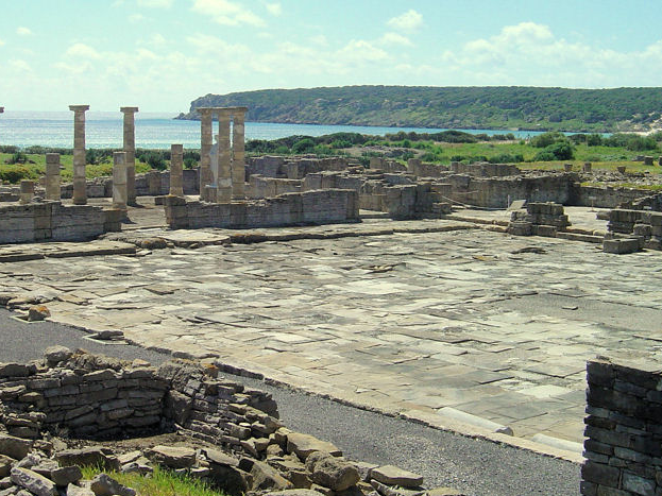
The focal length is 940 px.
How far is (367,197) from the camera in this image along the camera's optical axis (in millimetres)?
42053

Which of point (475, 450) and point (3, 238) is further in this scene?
point (3, 238)

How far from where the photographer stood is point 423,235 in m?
34.3

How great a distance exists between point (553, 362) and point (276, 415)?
6154 mm

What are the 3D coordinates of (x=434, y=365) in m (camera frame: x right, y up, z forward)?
(1.65, -1.90, 15.40)

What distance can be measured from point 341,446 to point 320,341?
576cm

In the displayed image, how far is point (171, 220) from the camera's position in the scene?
1260 inches

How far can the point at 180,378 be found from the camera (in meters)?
11.5

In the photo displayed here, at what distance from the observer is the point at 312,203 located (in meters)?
36.2

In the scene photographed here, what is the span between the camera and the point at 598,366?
8.54 metres

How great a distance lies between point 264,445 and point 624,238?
912 inches

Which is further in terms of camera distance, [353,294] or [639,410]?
[353,294]

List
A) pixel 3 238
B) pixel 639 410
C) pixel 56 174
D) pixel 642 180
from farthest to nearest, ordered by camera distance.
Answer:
pixel 642 180
pixel 56 174
pixel 3 238
pixel 639 410

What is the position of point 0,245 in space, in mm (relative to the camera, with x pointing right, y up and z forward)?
(-9730, 53, 27073)

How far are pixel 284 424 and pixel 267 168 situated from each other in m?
40.1

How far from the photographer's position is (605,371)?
8.52m

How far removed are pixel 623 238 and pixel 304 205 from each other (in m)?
11.5

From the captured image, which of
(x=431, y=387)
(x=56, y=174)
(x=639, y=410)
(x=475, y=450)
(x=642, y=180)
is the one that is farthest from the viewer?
(x=642, y=180)

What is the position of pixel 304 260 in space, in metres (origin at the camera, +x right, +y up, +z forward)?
(-0.78, -0.37, 27.19)

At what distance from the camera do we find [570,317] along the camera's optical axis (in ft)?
65.5

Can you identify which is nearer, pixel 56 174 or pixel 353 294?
pixel 353 294

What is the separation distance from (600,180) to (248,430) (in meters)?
45.9

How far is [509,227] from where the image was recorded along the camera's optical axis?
35.4 m
